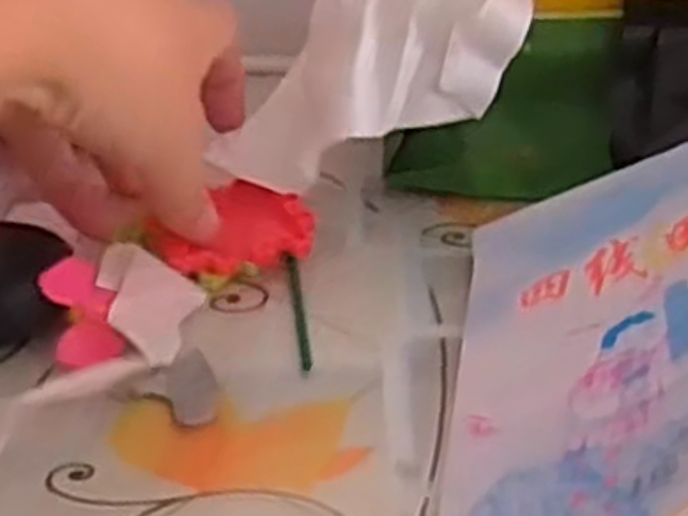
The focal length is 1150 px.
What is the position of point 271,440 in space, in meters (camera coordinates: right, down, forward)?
(-0.020, 0.053, 0.341)

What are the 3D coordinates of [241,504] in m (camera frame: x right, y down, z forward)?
(-0.027, 0.066, 0.318)

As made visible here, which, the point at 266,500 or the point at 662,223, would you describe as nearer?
the point at 266,500

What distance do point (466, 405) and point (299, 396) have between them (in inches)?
2.09

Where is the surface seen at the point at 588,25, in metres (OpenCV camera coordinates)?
(0.090, -0.086, 0.414)

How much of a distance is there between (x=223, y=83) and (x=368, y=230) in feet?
0.254

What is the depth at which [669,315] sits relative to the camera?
31.5cm

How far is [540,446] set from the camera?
0.992ft

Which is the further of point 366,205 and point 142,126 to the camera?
point 366,205

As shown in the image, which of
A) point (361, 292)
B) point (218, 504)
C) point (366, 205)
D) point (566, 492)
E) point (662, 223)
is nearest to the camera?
point (566, 492)

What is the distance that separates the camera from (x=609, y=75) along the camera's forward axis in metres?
0.418

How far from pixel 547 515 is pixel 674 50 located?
0.197 metres

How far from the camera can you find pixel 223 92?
43.8 cm

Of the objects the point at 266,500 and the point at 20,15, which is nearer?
the point at 20,15

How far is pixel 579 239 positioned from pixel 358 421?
3.85 inches

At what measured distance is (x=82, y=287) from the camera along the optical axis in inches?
14.69

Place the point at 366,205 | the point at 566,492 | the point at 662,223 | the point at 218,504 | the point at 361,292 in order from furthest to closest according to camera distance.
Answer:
the point at 366,205, the point at 361,292, the point at 662,223, the point at 218,504, the point at 566,492

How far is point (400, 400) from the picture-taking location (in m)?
0.353

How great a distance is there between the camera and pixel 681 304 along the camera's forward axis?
0.316 metres

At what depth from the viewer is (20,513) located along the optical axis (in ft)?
1.041

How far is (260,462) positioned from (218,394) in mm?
32

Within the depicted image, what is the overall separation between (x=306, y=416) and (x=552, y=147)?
15.3 centimetres

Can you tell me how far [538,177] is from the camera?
0.439 metres
